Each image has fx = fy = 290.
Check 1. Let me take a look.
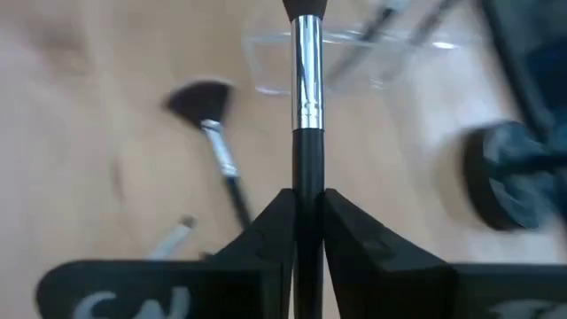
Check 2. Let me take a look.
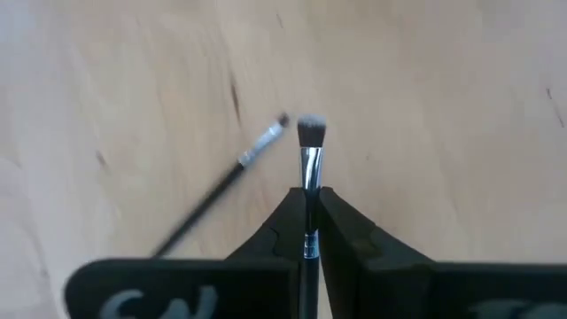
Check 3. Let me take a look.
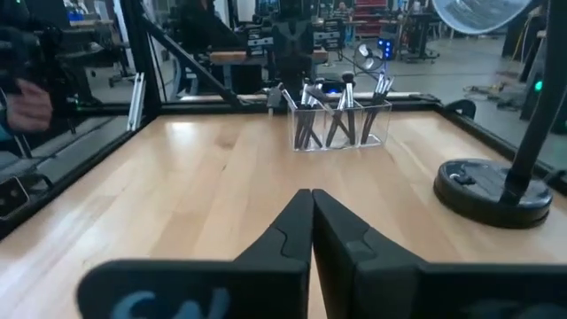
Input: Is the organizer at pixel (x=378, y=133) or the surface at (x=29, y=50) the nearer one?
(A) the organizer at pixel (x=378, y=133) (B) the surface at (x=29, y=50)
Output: A
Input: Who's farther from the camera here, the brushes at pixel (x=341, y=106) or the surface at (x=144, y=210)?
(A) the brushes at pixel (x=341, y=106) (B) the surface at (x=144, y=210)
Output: A
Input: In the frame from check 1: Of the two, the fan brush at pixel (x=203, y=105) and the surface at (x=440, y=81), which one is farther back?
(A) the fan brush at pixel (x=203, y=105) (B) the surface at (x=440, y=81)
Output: B
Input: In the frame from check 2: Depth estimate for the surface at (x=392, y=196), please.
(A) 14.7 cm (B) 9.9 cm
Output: A
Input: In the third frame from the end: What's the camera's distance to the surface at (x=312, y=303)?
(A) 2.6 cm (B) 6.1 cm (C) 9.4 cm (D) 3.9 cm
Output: C
